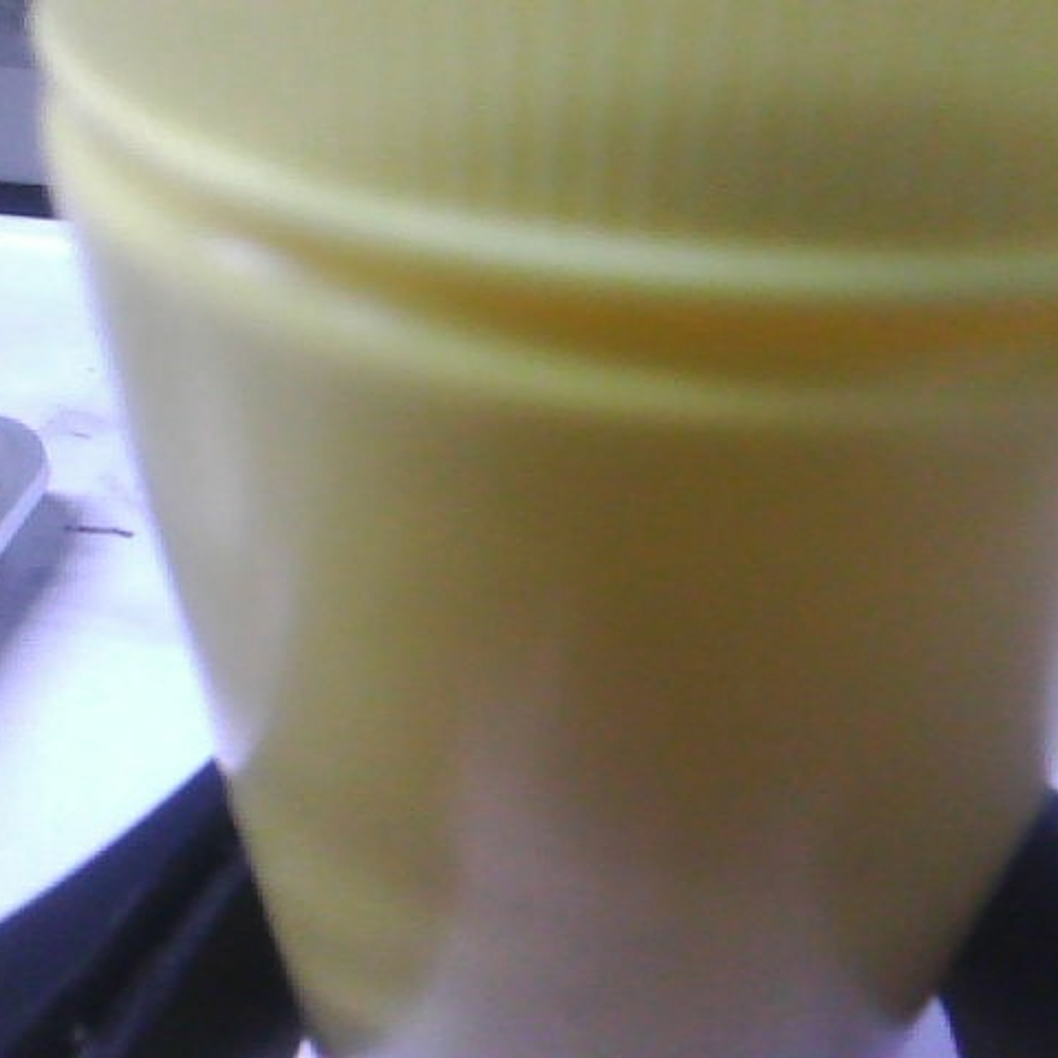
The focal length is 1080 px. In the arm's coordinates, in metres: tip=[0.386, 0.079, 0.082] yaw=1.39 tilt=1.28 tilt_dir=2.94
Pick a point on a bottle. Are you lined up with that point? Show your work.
Bottle: pixel (631, 508)
Where the gripper would land, going straight down: (607, 801)
Error right in the image ≈ 0.000 m
Error up in the image ≈ -0.011 m (measured in the arm's xy plane; from this camera angle, the point appears above the landing spot)
Image right, in the arm's axes = (cos(yaw), sin(yaw)) = (cos(1.39), sin(1.39)) = (0.180, 0.984)
Image up, in the arm's axes = (-sin(yaw), cos(yaw)) = (-0.984, 0.180)
Move = error right × image right + error up × image up = 0.000 × (0.180, 0.984) + (-0.011) × (-0.984, 0.180) = (0.011, -0.002) m
Target = tip + move = (0.386, 0.079) + (0.011, -0.002) = (0.397, 0.077) m
Distance to move = √(0.011² + (-0.002)²) = 0.011 m
Lined up (within 0.02 m)? 0.011 < 0.02, so yes
